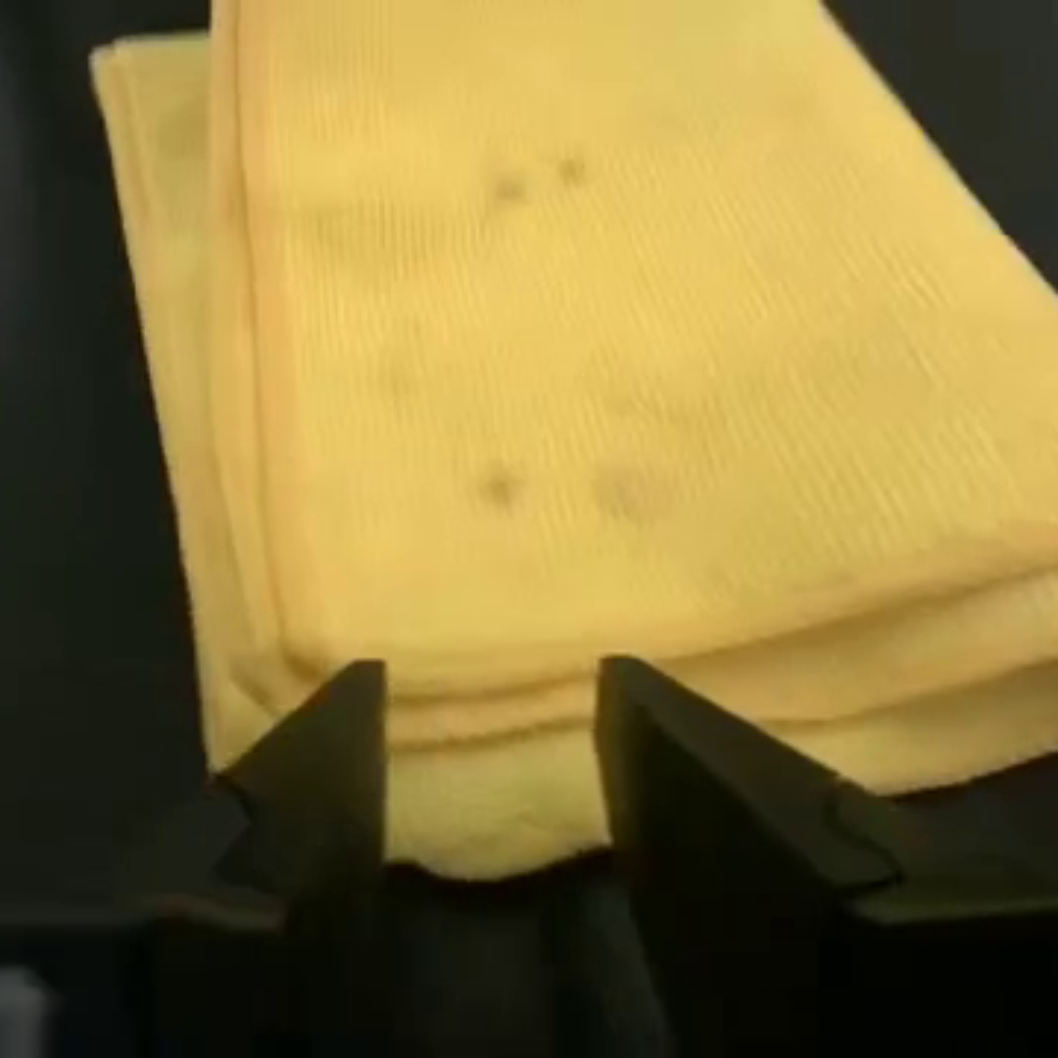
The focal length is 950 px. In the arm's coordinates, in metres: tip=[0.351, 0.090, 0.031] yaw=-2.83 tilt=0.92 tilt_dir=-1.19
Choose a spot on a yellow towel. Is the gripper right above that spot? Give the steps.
Yellow towel: pixel (633, 380)
Where the gripper would land: (491, 744)
Offset right in the picture ≈ 0.024 m
Offset up in the picture ≈ 0.056 m
Picture right, in the arm's axes = (cos(yaw), sin(yaw)) = (cos(-2.83), sin(-2.83)) = (-0.952, -0.307)
Picture up, in the arm's axes = (-sin(yaw), cos(yaw)) = (0.307, -0.952)
Move = offset right · picture right + offset up · picture up = 0.024 · (-0.952, -0.307) + 0.056 · (0.307, -0.952) = (-0.006, -0.061) m
New position = tip + move = (0.351, 0.090) + (-0.006, -0.061) = (0.345, 0.029) m
Length of the move = √((-0.006)² + (-0.061)²) = 0.061 m
Lined up (within 0.02 m)? 0.061 ≥ 0.02, so no
